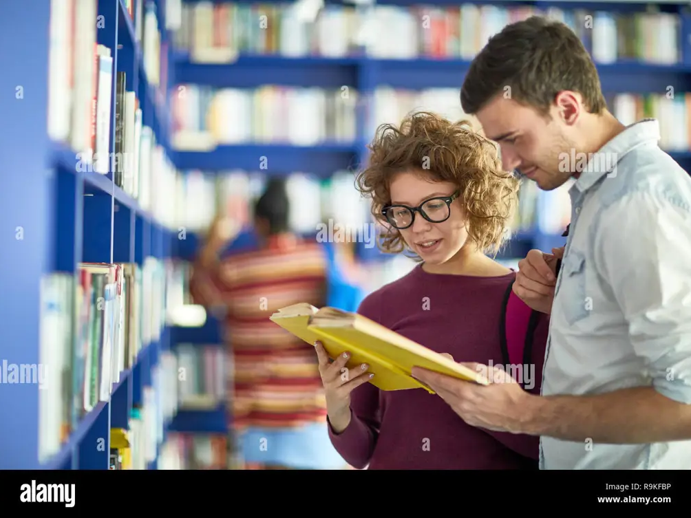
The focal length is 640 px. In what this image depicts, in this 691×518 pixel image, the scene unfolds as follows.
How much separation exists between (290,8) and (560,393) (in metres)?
2.99

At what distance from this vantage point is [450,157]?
4.53 feet

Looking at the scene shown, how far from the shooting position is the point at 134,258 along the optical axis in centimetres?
213

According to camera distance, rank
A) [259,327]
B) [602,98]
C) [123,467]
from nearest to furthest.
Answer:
[602,98] < [123,467] < [259,327]

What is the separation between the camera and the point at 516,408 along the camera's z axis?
0.99m

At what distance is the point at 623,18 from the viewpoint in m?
3.56

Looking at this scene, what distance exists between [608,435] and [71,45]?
3.53 feet

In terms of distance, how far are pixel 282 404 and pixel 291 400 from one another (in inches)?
1.4

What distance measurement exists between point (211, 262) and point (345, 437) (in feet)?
7.24

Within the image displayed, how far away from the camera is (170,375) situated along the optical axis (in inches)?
135

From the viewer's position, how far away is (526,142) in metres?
1.07

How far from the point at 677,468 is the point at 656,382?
8.6 inches

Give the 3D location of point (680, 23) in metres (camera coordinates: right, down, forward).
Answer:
(1.88, -1.32, 3.58)

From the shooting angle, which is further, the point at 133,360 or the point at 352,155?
the point at 352,155

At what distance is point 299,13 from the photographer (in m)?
3.49

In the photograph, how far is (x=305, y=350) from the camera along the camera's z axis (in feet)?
7.30

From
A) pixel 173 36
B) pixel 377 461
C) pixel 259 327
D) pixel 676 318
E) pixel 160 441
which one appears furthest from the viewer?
pixel 173 36

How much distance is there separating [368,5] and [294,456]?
250cm

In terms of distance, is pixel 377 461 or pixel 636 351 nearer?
pixel 636 351

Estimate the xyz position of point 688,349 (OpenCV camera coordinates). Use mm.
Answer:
(474, 125, 881)

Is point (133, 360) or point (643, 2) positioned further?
point (643, 2)

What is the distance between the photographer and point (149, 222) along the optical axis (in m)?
2.45

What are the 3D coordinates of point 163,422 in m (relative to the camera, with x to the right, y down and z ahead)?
(-0.89, 0.80, 3.13)
